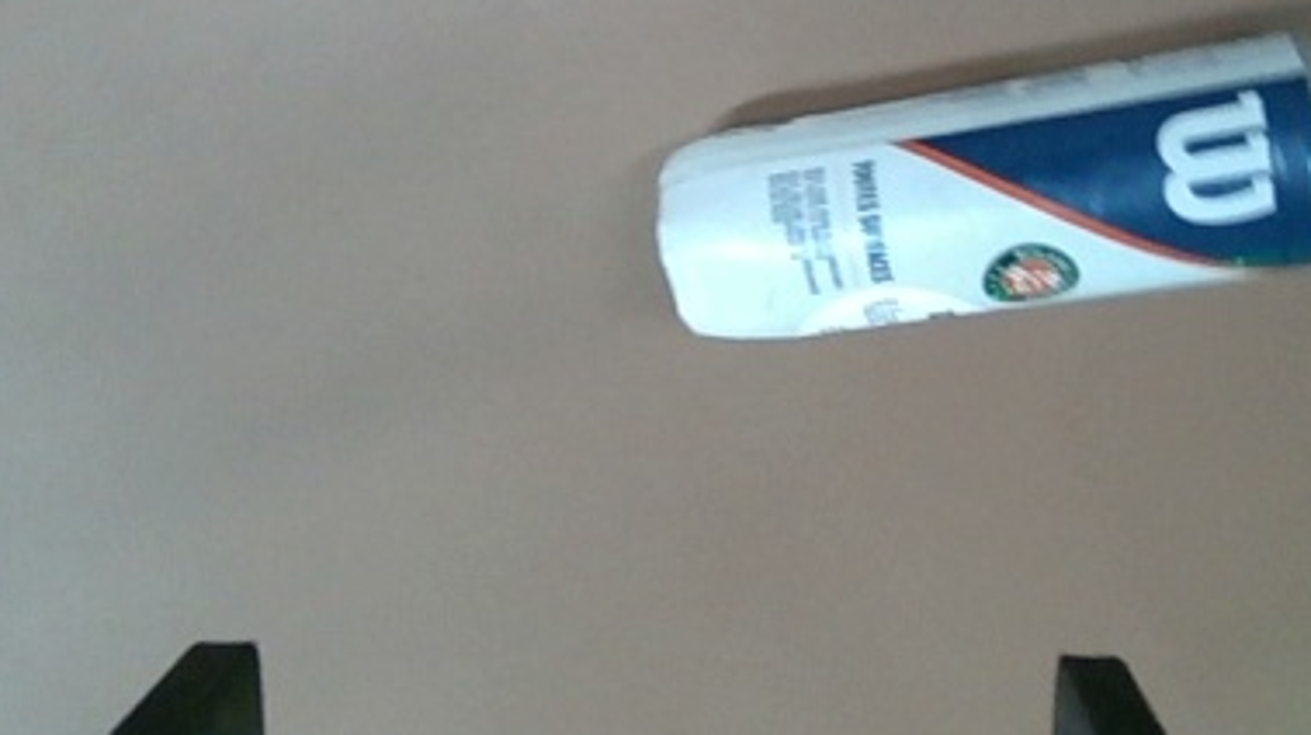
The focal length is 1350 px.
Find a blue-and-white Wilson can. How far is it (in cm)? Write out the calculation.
Location: (1184, 168)
Endpoints: (980, 88), (1017, 307)
Size in the image = sqrt((1017 - 980)**2 + (307 - 88)**2) = 222 px
Real size ~ 7.0 cm
Depth = focal length * real size / size in the image = 1350 * 7.0 / 222 = 42.6 cm
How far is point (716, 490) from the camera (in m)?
0.566
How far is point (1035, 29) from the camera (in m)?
0.457
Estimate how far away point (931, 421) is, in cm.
53.5
